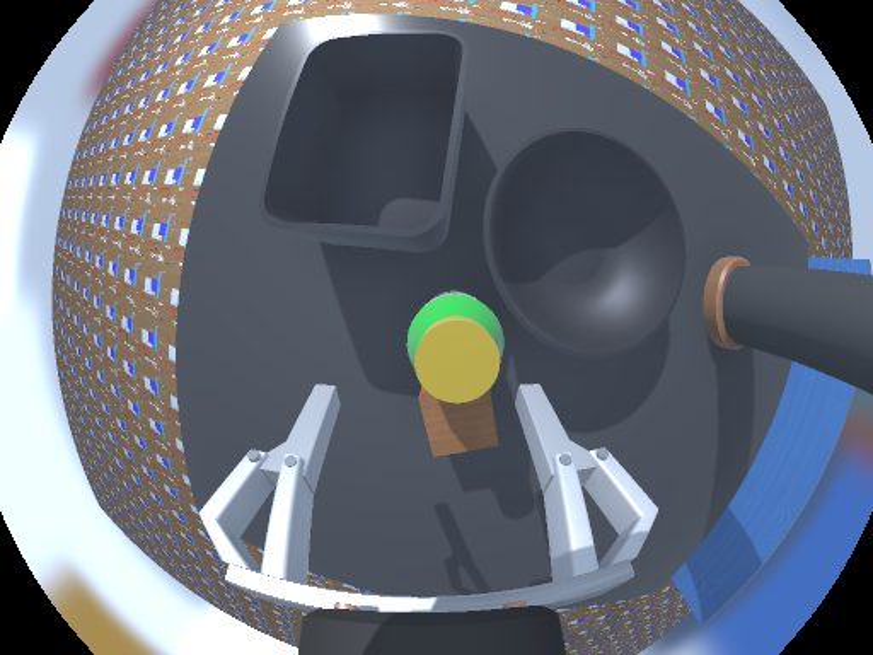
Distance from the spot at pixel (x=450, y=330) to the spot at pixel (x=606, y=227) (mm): 166 millimeters
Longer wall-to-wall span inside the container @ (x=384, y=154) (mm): 125 millimeters
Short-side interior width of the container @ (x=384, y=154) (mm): 94 millimeters
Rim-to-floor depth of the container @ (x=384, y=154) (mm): 69 millimeters
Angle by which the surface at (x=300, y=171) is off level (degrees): 90°
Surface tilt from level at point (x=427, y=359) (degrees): 0°
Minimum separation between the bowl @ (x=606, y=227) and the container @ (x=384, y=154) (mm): 19 millimeters
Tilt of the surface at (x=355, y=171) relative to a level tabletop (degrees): 0°
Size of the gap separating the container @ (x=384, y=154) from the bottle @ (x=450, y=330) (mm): 30 millimeters
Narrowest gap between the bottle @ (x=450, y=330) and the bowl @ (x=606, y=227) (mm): 9 millimeters
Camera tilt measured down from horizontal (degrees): 81°
